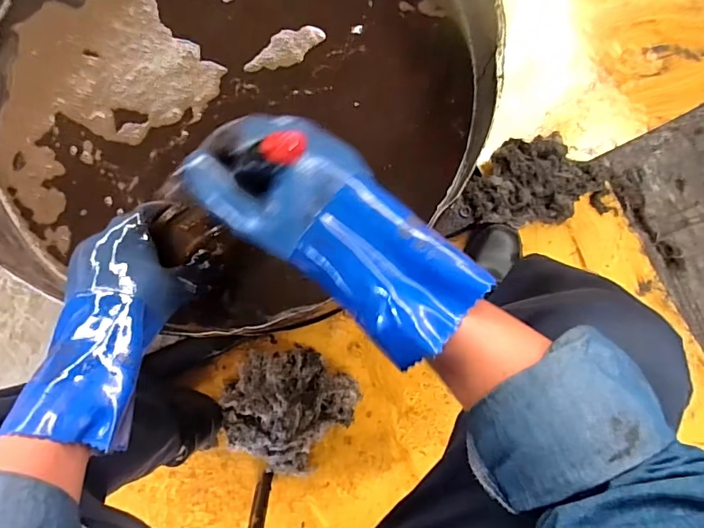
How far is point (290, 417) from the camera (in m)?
0.705
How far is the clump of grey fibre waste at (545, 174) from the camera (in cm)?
79.3
